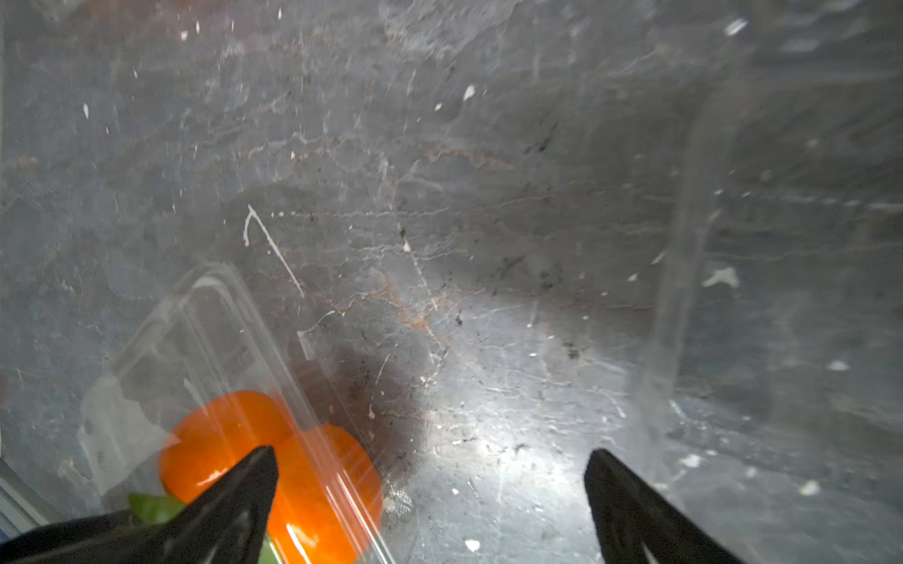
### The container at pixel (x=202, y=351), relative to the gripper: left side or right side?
Left.

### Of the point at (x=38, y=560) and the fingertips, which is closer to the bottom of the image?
The point at (x=38, y=560).

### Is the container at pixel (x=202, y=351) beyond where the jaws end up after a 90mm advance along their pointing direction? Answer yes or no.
Yes.

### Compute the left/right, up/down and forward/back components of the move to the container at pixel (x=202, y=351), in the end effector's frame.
168mm left, then 54mm down, then 118mm forward.

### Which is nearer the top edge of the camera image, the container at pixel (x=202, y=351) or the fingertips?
The container at pixel (x=202, y=351).

